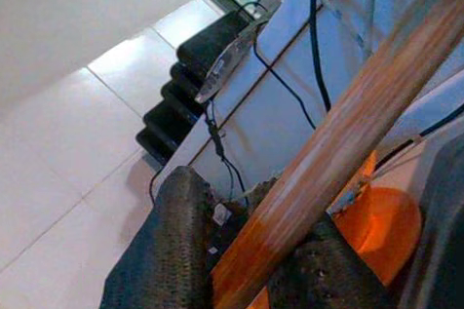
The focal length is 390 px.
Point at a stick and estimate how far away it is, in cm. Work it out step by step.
Location: (354, 117)
Opposite edges: (330, 111), (374, 146)
Size in the image = √((374 - 330)² + (146 - 111)²) = 56 px
Real size ≈ 1.1 cm
Distance = focal length × real size / size in the image = 390 × 1.1 / 56 = 7.7 cm
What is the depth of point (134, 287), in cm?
6.2
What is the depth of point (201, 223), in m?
0.076
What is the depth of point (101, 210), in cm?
88.1
